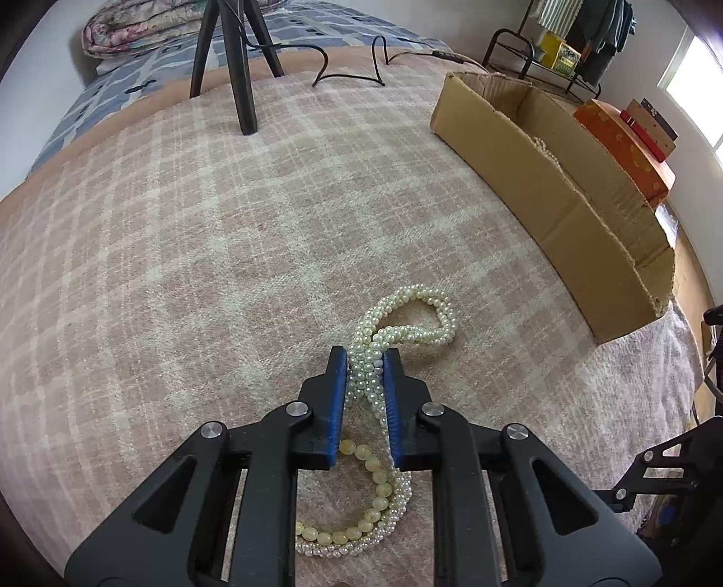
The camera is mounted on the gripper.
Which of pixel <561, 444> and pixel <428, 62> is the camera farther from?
pixel <428, 62>
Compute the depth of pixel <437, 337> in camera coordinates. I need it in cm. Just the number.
14.1
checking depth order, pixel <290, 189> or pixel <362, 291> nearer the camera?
pixel <362, 291>
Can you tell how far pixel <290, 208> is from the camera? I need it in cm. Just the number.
17.0
